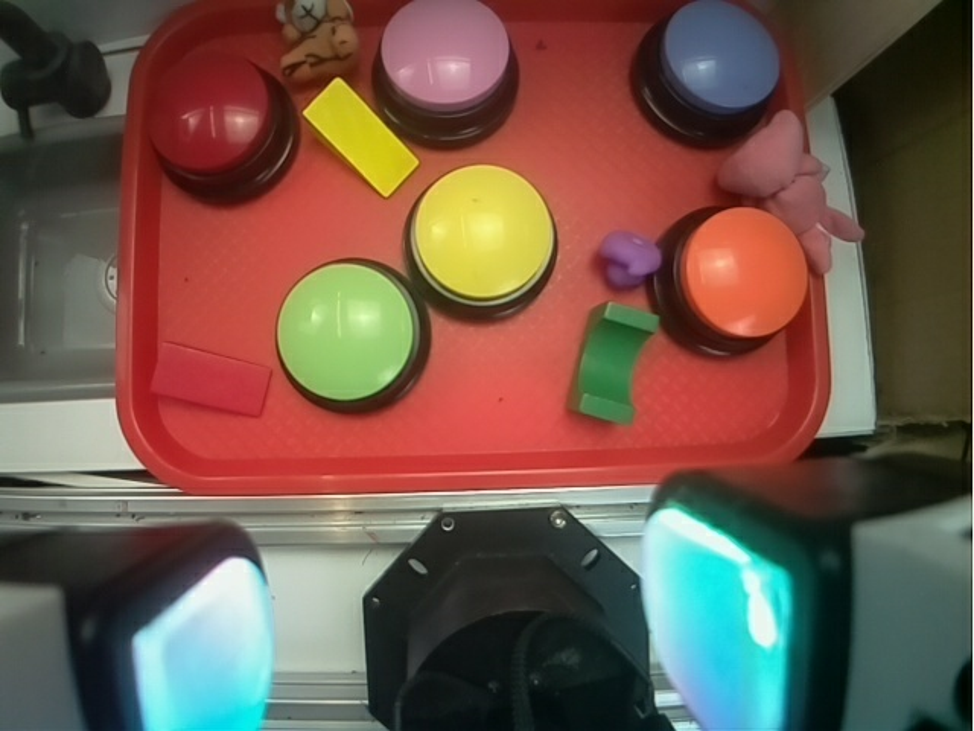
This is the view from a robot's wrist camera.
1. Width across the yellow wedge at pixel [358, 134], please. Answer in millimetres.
30 mm
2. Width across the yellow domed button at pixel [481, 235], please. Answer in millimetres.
77 mm
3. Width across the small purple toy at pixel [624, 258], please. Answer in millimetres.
31 mm
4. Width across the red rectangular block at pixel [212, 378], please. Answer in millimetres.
30 mm
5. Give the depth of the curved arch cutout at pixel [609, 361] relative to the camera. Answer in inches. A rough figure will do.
11 in
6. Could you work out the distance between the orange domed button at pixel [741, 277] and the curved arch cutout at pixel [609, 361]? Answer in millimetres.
81 mm
